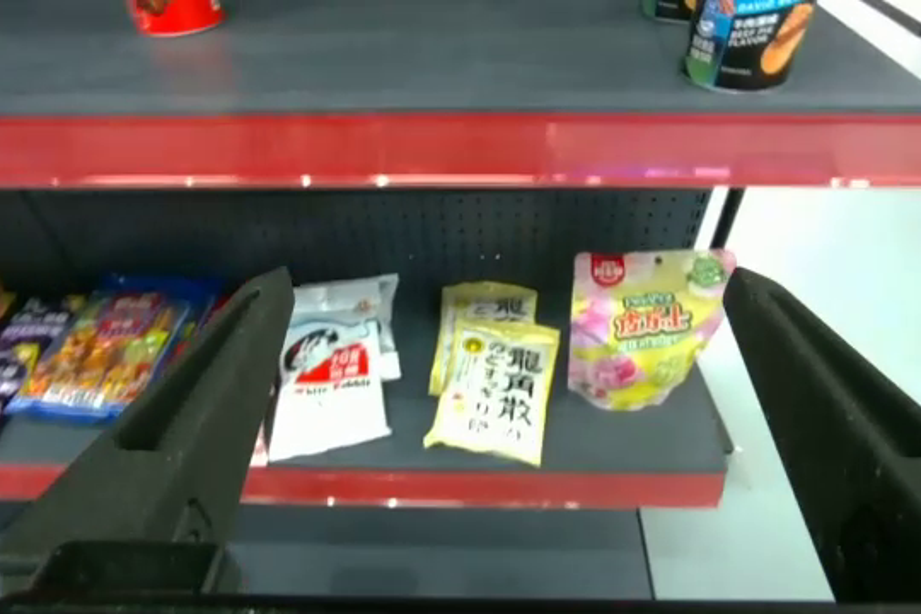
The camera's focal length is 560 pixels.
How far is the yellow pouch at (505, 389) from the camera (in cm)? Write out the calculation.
True size ≈ 12.1 cm
Endpoints: (448, 379), (549, 397)
Apparent size = √((549 - 448)² + (397 - 379)²) = 103 px
Distance = focal length × true size / apparent size = 560 × 12.1 / 103 = 65.8 cm
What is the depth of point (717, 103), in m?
0.318
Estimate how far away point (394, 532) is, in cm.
99.4
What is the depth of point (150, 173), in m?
0.339
